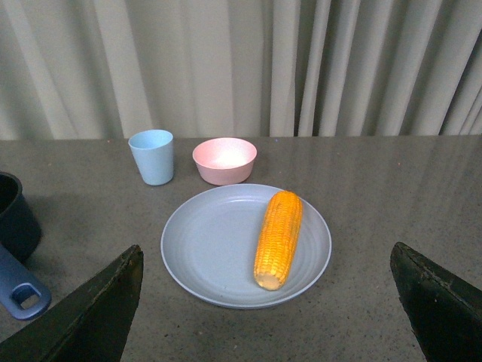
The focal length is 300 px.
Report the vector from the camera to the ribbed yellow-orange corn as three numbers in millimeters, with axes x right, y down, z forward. (56, 41, 398)
